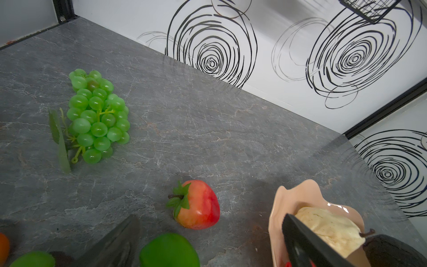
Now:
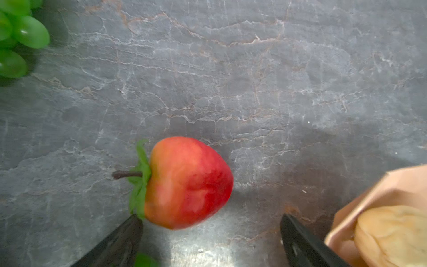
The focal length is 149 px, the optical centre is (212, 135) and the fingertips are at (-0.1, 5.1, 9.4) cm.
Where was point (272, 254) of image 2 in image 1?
[252, 258]
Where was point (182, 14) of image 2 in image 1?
[184, 129]
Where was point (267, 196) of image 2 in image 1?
[241, 219]
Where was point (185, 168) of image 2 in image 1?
[202, 191]
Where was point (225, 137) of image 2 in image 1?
[212, 185]
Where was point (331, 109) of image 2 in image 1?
[261, 169]
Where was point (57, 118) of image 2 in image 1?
[123, 178]
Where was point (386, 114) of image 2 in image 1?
[289, 171]
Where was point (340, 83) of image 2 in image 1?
[262, 157]
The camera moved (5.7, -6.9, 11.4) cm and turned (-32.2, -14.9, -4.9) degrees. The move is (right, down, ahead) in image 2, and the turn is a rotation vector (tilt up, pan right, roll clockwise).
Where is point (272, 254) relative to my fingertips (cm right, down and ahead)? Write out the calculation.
Match in image 1: (252, 258)
Lens distortion: small
Without the rotation = (252, 258) rotated by (32.2, 14.9, 4.9) degrees = (276, 163)
Shift in y = 163 − 254 = -91 px
Pixels from centre = 163 − 135 = 28 px
Depth = (focal length × move down − pixels from centre × move ahead) ÷ shift = (149 × (-6.9) − 28 × 11.4) ÷ (-91) = (-1028.1 − 319.2) ÷ (-91) = -1347.3 ÷ (-91) = 14.8 cm
Right of the camera ≈ 6.0 cm
Down from the camera ≈ 11.0 cm
Offset = (right, down, depth) − fingertips = (6.0, 11.0, 14.8) − (-0.1, 5.1, 9.4) = (6.1, 5.9, 5.4) cm
Between the fingers? no
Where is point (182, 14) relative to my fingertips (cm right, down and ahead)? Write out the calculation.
Match in image 1: (184, 129)
Lens distortion: small
Without the rotation = (184, 129) rotated by (32.2, 14.9, 4.9) degrees = (227, 32)
Shift in x = 227 − 182 = 45 px
Pixels from centre = 227 − 212 = 15 px
Depth = (focal length × move right − pixels from centre × move ahead) ÷ shift = (149 × 5.7 − 15 × 11.4) ÷ 45 = (849.3 − 171) ÷ 45 = 678.3 ÷ 45 = 15.1 cm
Right of the camera ≈ -3.0 cm
Down from the camera ≈ -11.5 cm
Offset = (right, down, depth) − fingertips = (-3.0, -11.5, 15.1) − (-0.1, 5.1, 9.4) = (-2.9, -16.6, 5.7) cm
Between the fingers? no
